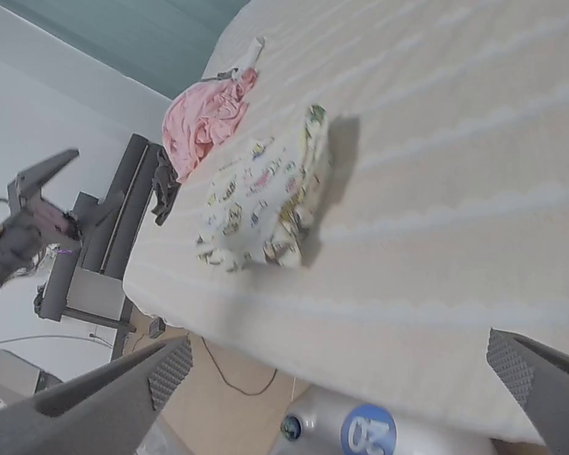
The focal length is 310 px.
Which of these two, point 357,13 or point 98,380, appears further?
point 357,13

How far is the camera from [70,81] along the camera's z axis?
2216 millimetres

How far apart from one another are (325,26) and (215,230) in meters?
0.43

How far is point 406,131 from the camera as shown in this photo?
0.29 metres

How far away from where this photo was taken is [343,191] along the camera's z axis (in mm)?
342

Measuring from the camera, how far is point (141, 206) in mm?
2568

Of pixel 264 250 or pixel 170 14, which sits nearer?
pixel 264 250

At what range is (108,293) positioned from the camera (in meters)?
2.55

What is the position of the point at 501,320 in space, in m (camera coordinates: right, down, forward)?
(0.139, 0.065, 0.175)

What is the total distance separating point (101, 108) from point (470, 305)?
2.94 metres

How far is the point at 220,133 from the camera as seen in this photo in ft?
2.46

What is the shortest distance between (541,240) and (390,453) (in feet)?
1.13

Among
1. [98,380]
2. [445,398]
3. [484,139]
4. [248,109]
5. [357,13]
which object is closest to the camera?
[98,380]

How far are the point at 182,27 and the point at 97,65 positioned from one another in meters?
1.02

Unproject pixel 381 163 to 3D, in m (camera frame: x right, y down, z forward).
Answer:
(0.099, -0.064, 0.307)

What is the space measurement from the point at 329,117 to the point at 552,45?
28.4 centimetres

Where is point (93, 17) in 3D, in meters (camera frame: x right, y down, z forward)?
(-1.483, -1.479, 1.873)

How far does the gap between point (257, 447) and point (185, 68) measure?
246.6 cm

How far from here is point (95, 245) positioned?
2.36 metres

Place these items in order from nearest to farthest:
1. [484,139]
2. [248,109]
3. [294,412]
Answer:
1. [484,139]
2. [294,412]
3. [248,109]

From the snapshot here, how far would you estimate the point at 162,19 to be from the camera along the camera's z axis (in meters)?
1.83

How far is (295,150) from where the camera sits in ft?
1.30
